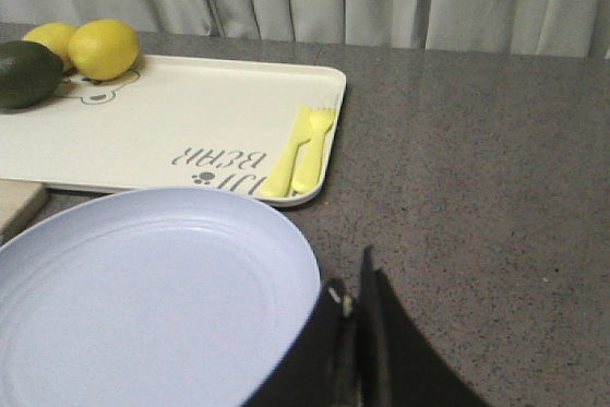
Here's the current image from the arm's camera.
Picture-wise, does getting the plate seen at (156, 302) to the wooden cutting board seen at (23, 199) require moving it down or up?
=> up
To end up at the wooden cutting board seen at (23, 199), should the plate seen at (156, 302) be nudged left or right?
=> left
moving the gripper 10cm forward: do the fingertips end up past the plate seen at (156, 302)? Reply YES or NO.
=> NO
